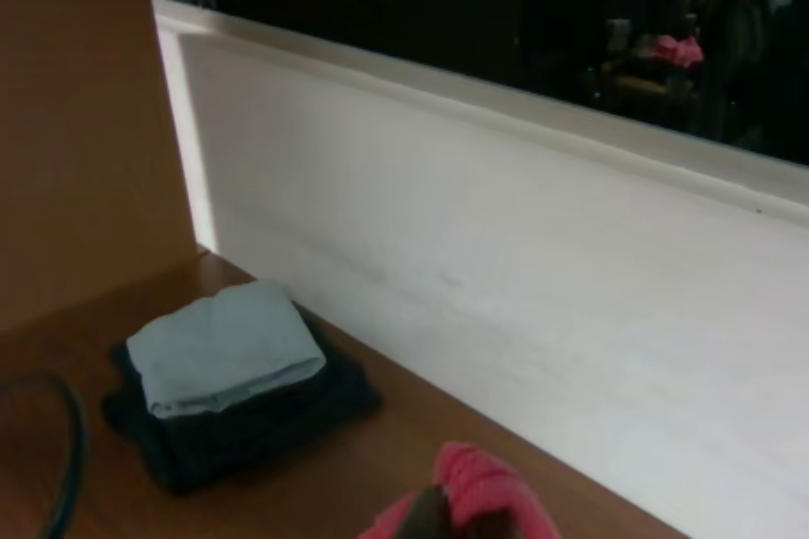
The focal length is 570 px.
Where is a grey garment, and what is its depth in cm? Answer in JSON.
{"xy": [231, 349], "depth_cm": 69.5}
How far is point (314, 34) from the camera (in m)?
0.719
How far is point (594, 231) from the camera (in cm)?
53.6
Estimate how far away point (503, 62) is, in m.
0.586
